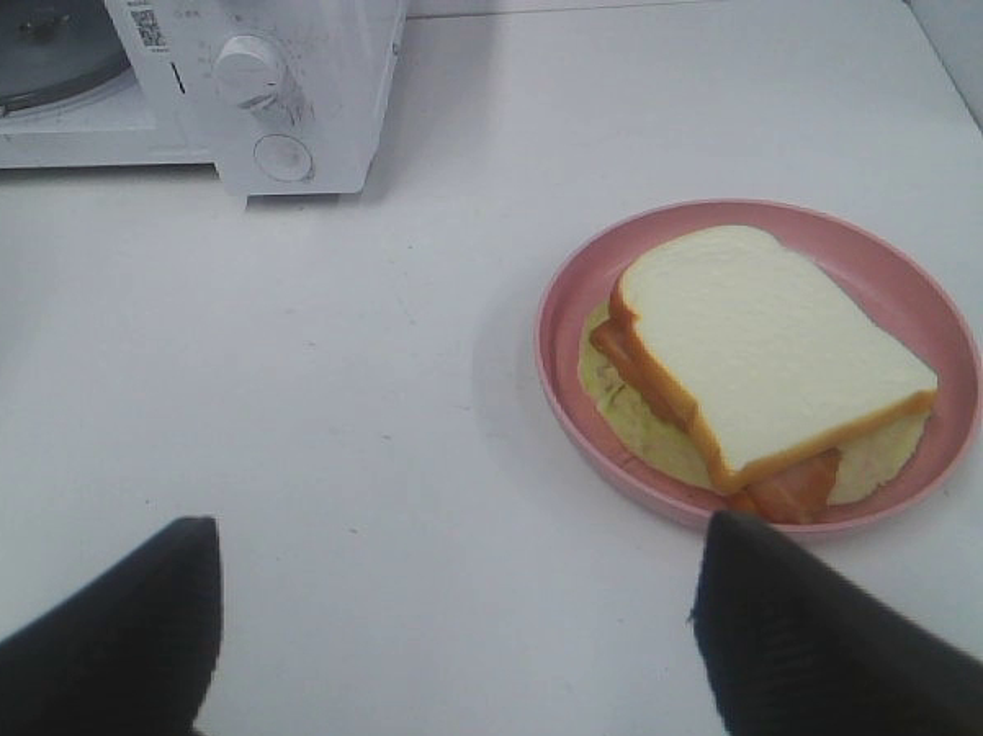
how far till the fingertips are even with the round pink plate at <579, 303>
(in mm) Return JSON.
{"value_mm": 330}

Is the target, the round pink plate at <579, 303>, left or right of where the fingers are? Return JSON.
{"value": "right"}

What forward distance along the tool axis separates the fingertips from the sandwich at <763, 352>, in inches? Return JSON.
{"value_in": 9.7}

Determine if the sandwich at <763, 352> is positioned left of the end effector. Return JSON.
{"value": false}

